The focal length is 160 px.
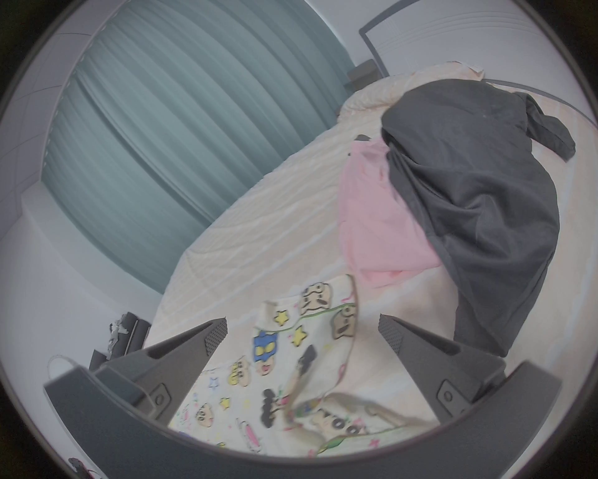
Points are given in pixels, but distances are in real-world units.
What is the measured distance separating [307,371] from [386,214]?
17.0 cm

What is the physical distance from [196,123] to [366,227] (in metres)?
1.367

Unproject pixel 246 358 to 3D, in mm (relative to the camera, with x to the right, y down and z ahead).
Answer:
(-69, 159, 180)

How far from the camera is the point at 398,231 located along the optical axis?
146mm

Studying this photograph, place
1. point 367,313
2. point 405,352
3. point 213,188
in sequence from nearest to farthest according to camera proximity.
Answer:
1. point 405,352
2. point 367,313
3. point 213,188

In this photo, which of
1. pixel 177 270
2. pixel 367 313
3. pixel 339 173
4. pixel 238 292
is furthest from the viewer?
pixel 177 270

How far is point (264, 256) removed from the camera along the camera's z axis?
348 millimetres

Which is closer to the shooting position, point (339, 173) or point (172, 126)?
point (339, 173)

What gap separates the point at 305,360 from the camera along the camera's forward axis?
13.1cm

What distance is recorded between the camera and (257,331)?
0.664 ft

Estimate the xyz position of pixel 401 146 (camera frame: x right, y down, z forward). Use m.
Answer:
(0.118, -0.106, 0.150)

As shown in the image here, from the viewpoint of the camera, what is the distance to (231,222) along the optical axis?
2.370 ft

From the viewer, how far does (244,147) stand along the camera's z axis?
3.502 feet

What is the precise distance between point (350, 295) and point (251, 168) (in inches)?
49.10

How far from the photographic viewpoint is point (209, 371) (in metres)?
0.213

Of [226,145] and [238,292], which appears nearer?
[238,292]

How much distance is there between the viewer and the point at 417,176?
0.131m

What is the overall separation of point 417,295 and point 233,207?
0.972 m

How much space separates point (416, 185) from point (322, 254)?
159 mm

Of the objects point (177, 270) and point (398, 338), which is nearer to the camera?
point (398, 338)

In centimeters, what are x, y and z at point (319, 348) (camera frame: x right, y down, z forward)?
(2.0, 10.3, 13.4)

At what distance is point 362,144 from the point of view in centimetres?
22.8

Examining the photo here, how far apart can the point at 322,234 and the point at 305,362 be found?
0.196 meters
